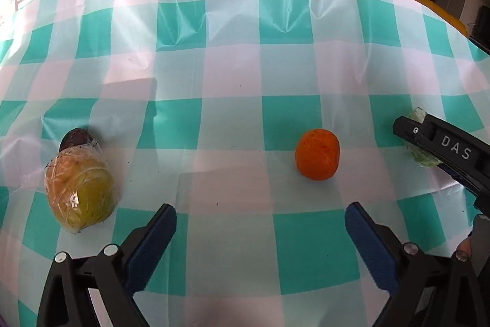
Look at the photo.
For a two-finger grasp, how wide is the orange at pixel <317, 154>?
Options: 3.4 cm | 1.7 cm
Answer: 3.4 cm
